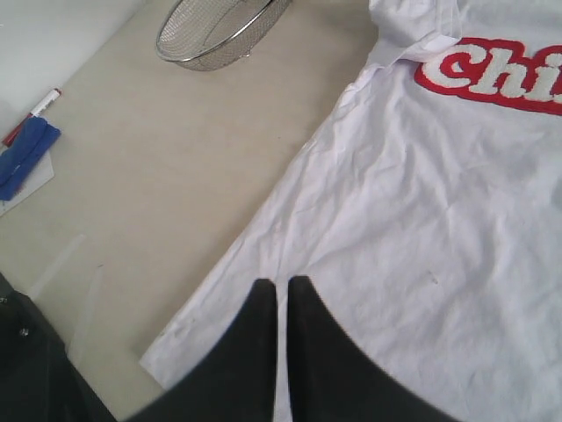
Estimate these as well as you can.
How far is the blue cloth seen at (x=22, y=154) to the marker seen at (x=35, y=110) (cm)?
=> 15.3
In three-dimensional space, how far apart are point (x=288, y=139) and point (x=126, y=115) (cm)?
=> 32.8
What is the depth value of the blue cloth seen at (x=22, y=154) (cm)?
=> 71.9
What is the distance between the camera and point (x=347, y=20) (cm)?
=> 62.3
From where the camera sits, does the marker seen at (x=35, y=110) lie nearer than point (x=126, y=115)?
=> No.
